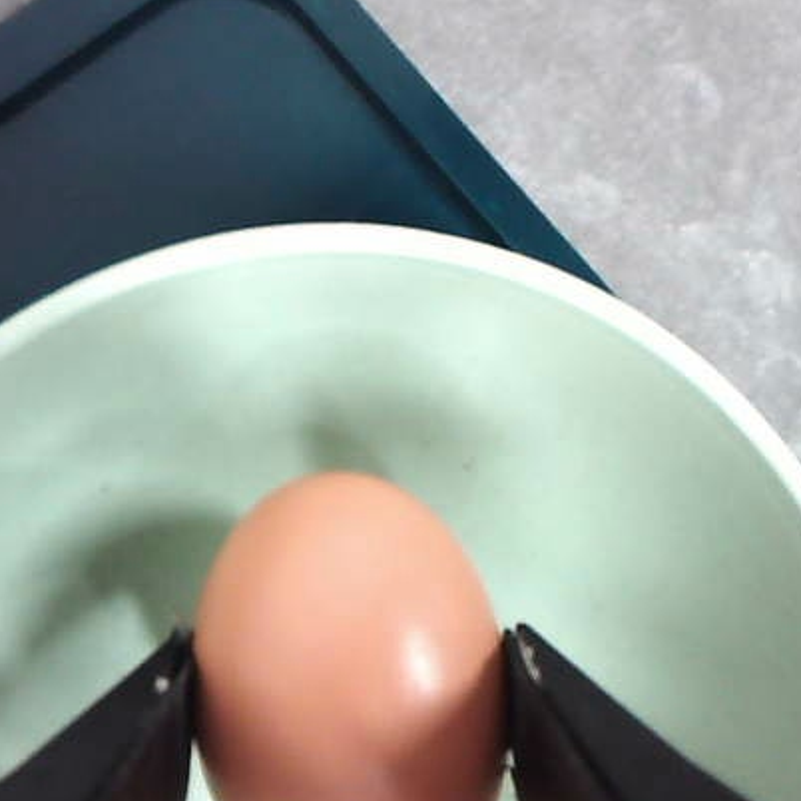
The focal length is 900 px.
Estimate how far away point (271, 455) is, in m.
0.151
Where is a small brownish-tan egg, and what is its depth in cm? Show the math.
Pixel: (349, 668)
Opposite edges: (200, 701), (501, 689)
Span in the image = sqrt((501 - 200)^2 + (701 - 689)^2) = 301 px
True span: about 3.8 cm
Distance = focal length * true span / span in the image = 900 * 3.8 / 301 = 11.4 cm
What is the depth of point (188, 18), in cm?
17.3
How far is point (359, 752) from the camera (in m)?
0.107
